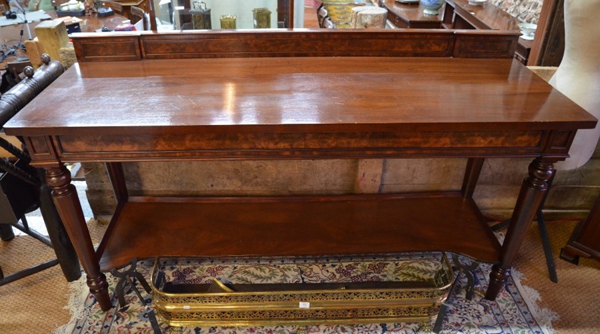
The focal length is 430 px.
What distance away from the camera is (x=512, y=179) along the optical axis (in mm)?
2111

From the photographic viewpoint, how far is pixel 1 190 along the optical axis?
5.08 ft

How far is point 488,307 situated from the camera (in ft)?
5.90

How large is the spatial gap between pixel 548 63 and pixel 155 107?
212 cm

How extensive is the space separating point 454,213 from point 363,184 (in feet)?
1.42

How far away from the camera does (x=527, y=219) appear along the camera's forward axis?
5.04 feet

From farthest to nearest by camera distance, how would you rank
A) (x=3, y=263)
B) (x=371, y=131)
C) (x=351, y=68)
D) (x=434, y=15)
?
(x=434, y=15), (x=3, y=263), (x=351, y=68), (x=371, y=131)

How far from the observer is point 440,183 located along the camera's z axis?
2107mm

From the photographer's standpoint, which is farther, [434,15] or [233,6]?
[434,15]

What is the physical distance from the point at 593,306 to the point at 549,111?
3.40 ft

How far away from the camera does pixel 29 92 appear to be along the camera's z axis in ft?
4.84

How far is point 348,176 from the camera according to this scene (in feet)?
6.73

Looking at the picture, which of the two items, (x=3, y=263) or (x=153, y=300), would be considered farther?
(x=3, y=263)

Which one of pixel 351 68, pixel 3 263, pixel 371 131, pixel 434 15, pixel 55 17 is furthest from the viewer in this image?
pixel 55 17

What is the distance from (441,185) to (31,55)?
2.18 m

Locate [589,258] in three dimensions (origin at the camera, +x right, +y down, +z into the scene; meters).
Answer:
(1.38, 0.44, 2.05)

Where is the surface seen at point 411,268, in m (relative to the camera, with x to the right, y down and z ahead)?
(0.51, 0.47, 1.96)

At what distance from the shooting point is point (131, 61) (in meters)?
1.65

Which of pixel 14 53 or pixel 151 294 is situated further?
pixel 14 53

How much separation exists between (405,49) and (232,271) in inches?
47.8

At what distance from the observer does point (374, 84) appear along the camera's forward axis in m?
1.46

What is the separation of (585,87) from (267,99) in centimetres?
121

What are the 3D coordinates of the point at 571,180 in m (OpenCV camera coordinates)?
(1.36, 0.07, 2.14)
